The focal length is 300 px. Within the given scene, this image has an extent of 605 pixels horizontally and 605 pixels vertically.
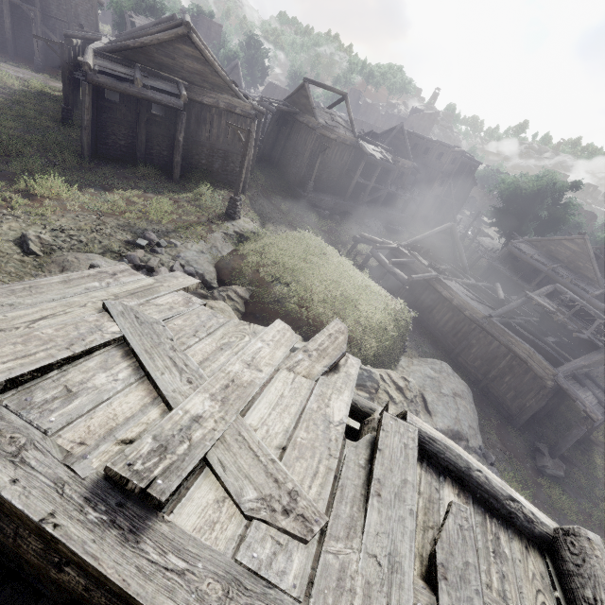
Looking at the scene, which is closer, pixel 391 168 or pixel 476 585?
pixel 476 585

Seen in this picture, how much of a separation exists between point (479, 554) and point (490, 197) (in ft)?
300

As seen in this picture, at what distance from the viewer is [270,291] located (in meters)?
13.3

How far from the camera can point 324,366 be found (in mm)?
4055

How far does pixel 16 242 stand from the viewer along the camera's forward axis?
10.1 meters

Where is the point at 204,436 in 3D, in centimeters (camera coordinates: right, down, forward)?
(-79, 108, 244)

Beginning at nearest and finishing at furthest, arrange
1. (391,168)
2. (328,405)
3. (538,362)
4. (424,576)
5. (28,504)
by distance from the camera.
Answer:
1. (28,504)
2. (424,576)
3. (328,405)
4. (538,362)
5. (391,168)

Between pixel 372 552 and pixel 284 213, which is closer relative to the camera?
pixel 372 552

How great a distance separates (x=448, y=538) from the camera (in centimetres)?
238

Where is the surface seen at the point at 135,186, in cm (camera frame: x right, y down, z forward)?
(-928, -644, 1683)

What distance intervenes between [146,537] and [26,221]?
13.7 meters

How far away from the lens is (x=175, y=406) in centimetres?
264

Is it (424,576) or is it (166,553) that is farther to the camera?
(424,576)

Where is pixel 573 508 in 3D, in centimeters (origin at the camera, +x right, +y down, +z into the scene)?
(1247, 947, 1393)

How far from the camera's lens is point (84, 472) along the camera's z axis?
6.59 ft

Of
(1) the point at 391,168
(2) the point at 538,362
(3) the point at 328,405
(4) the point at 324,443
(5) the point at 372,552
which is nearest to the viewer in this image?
(5) the point at 372,552

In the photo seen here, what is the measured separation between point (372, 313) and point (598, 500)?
14.8m

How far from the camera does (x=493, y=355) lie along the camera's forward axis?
1842 centimetres

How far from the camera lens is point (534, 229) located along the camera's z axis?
42594mm

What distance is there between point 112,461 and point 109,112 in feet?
73.4

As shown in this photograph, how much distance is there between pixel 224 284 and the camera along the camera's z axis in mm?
13461

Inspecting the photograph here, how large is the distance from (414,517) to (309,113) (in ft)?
111

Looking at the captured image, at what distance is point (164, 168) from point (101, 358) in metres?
21.5
